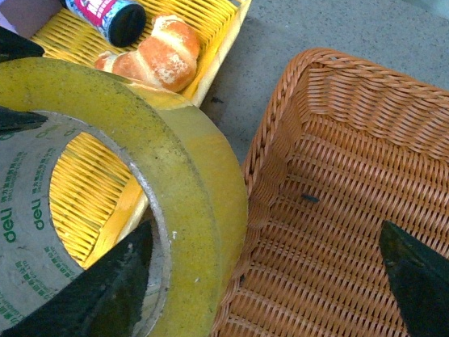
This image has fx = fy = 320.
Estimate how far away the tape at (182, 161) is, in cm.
9.0
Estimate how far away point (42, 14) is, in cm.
31.8
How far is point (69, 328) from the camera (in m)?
0.062
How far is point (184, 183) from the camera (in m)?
0.087
